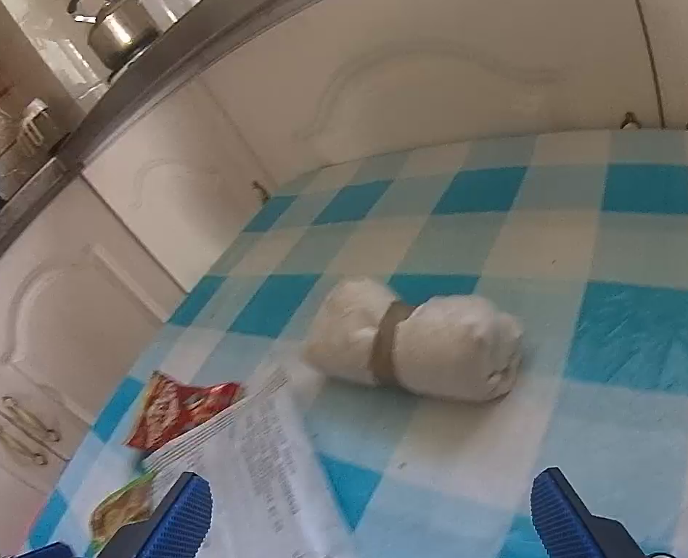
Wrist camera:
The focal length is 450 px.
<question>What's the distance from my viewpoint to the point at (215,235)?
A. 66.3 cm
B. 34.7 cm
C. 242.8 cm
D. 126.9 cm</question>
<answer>A</answer>
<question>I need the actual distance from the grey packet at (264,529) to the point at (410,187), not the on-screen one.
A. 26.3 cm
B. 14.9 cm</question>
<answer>A</answer>
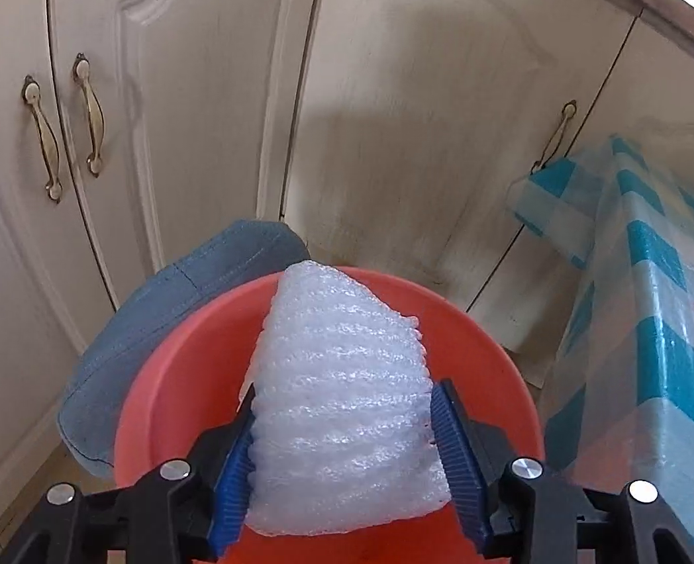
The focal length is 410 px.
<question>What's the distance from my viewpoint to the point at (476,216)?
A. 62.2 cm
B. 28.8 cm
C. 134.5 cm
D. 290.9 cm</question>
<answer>A</answer>
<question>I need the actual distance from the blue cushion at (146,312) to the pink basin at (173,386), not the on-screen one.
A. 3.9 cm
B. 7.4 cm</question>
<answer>B</answer>
